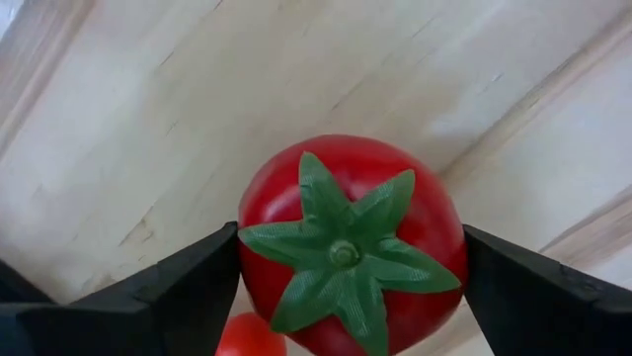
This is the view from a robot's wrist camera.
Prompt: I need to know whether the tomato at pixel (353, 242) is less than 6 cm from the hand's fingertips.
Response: yes

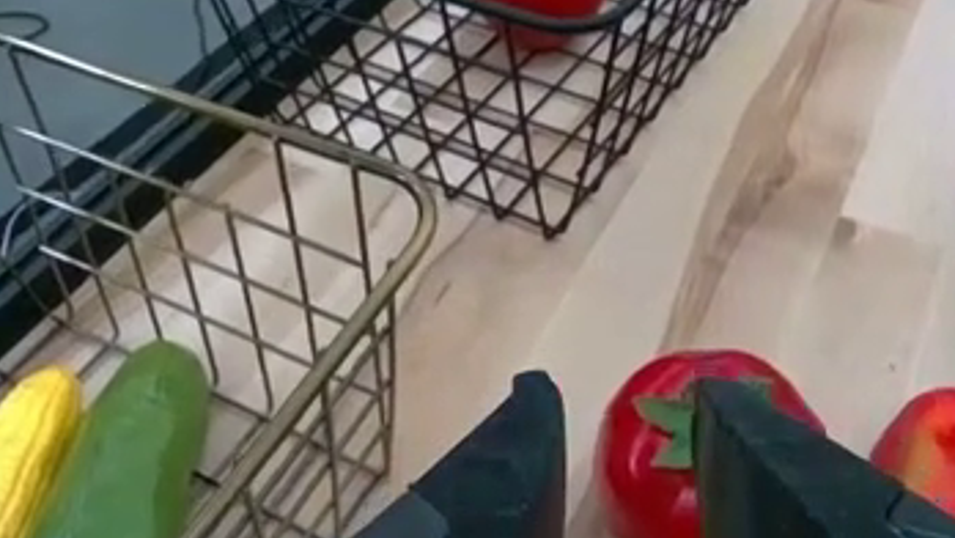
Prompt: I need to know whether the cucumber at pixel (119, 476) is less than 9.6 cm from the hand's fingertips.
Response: no

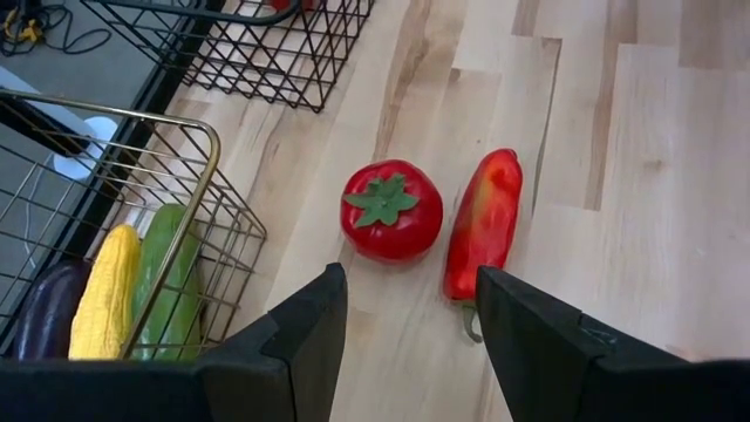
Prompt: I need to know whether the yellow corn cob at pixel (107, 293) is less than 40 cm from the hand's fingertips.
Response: yes

